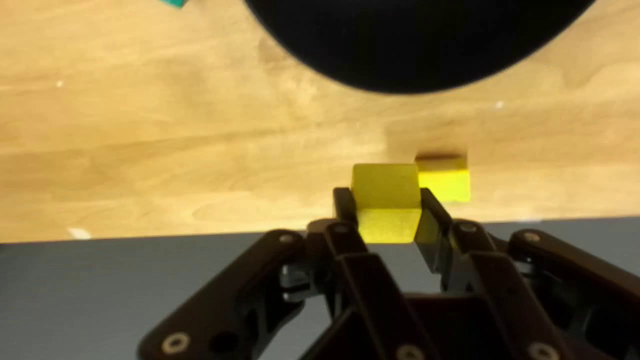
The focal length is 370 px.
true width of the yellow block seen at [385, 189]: 3 cm
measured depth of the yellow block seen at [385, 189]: 16 cm
